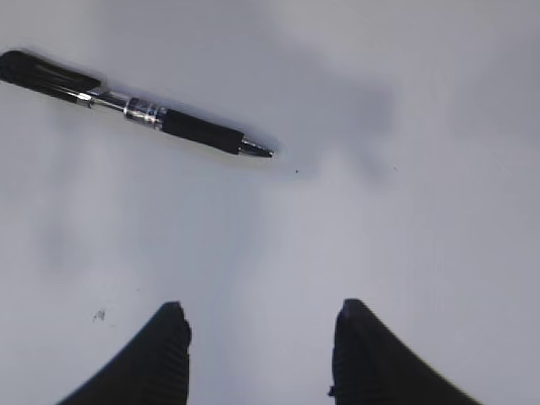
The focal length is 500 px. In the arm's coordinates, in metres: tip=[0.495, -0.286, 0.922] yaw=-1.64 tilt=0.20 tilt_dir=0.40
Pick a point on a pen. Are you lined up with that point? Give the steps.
Pen: at (23, 69)
Spot straight below the gripper: (276, 198)
Error right in the image ≈ -0.122 m
Error up in the image ≈ 0.063 m
Image right, in the arm's axes = (cos(yaw), sin(yaw)) = (cos(-1.64), sin(-1.64)) = (-0.069, -0.998)
Image up, in the arm's axes = (-sin(yaw), cos(yaw)) = (0.998, -0.069)
Move = error right × image right + error up × image up = -0.122 × (-0.069, -0.998) + 0.063 × (0.998, -0.069) = (0.071, 0.117) m
New position = tip + move = (0.495, -0.286) + (0.071, 0.117) = (0.566, -0.169) m
Length of the move = √(0.071² + 0.117²) = 0.137 m
Lined up (within 0.02 m)? 0.137 ≥ 0.02, so no
